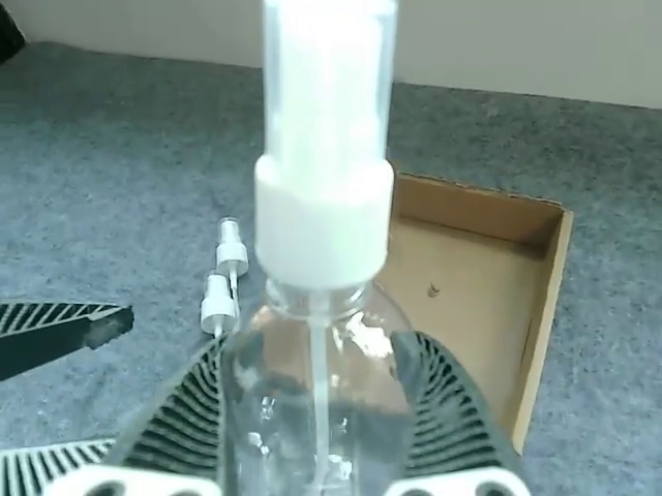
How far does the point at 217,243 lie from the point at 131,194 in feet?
0.36

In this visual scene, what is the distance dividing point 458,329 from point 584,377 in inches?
2.90

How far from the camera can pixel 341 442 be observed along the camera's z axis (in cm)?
9.9

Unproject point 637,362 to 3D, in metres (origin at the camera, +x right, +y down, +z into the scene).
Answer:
(0.168, 0.065, 0.267)

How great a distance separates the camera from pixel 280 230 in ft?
0.28

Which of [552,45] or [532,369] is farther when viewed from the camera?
[552,45]

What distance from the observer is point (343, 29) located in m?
0.07

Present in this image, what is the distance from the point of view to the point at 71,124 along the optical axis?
495 millimetres

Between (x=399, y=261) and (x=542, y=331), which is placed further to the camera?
(x=399, y=261)

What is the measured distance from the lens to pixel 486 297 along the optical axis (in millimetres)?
305

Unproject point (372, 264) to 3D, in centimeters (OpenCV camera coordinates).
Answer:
(0.6, 0.3, 8.9)

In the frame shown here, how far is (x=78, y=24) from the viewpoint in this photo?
56.9 centimetres

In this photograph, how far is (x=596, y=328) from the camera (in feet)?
0.93

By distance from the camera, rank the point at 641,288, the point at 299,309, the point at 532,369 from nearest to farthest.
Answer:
the point at 299,309 < the point at 532,369 < the point at 641,288

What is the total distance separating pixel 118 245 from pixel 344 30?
0.36 metres

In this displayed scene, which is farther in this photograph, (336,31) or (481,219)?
(481,219)

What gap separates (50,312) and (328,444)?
11.5 cm

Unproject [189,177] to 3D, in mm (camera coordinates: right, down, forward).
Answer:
(-137, -64, 418)

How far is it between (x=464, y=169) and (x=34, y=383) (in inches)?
13.71

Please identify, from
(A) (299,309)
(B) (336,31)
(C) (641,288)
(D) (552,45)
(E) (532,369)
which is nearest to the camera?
(B) (336,31)

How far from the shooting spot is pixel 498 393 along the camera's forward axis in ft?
0.88

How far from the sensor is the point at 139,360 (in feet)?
1.02

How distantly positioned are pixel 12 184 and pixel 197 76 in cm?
21.3
